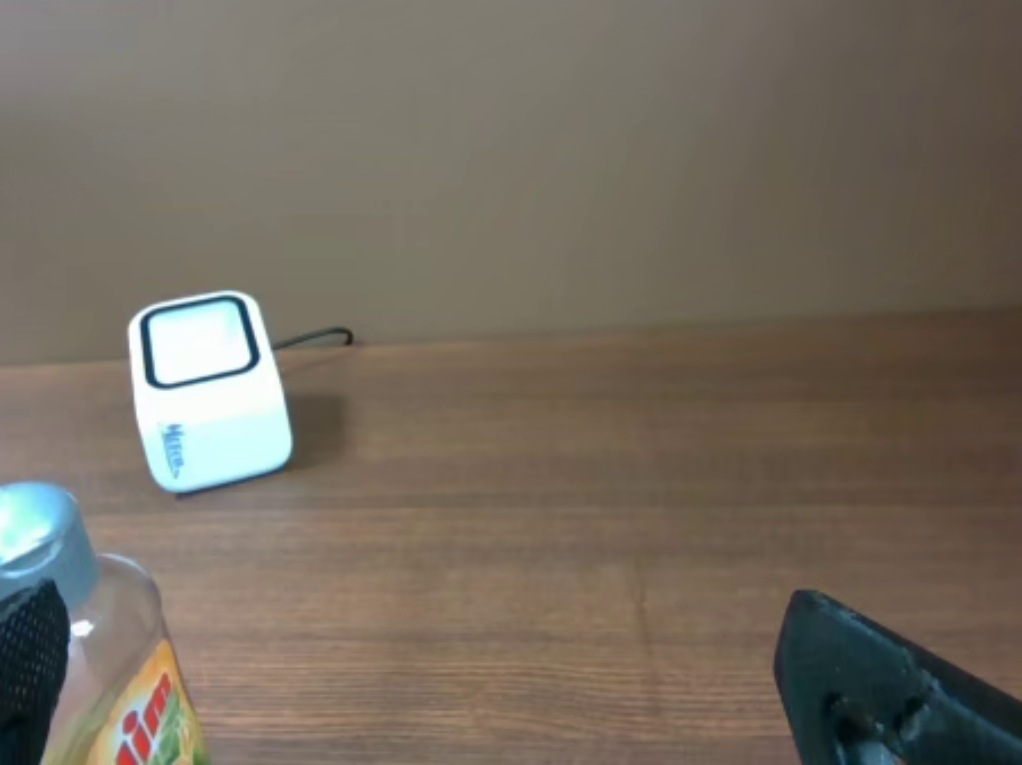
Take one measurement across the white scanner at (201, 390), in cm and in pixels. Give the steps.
True size ≈ 8.9 cm
Endpoints: (134, 406), (278, 374)
Size in the image = √((278 − 134)² + (406 − 374)²) = 148 px
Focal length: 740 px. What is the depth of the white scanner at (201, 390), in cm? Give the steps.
Depth = focal length × true size / size in the image = 740 × 8.9 / 148 = 44.5 cm
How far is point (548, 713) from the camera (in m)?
0.297
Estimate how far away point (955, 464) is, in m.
0.416
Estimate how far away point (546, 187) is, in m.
0.565
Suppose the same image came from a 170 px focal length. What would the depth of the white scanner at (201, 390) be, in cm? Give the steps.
Depth = focal length × true size / size in the image = 170 × 8.9 / 148 = 10.2 cm
